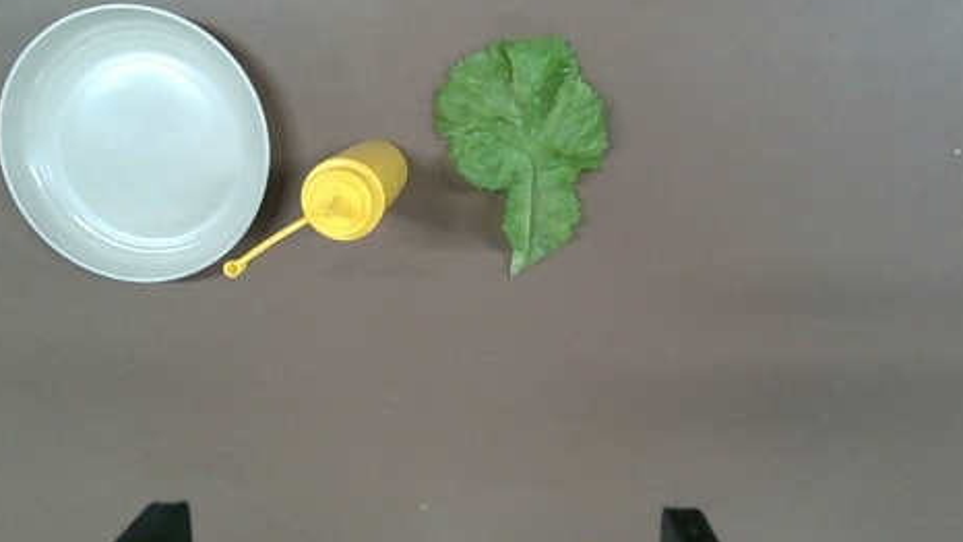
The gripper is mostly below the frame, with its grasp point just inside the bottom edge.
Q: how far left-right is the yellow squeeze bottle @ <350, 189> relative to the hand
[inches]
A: Left 2.4 in.
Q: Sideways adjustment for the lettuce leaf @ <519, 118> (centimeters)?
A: Right 3.8 cm.
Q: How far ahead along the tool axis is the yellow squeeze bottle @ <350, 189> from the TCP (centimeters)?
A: 28.3 cm.
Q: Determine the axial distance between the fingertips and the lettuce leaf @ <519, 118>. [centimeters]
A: 41.5 cm.
